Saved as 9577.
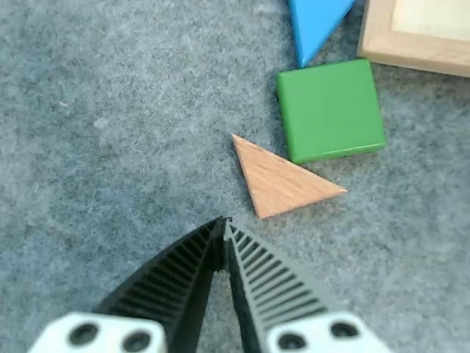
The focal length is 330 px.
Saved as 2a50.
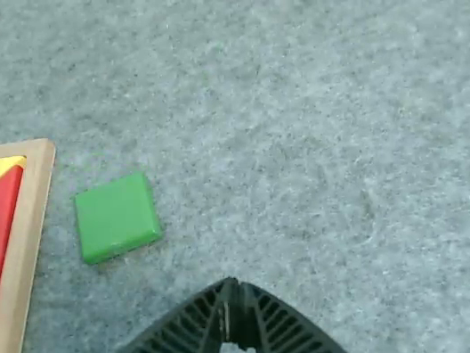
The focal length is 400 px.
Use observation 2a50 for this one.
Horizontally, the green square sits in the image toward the left.
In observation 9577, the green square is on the right.
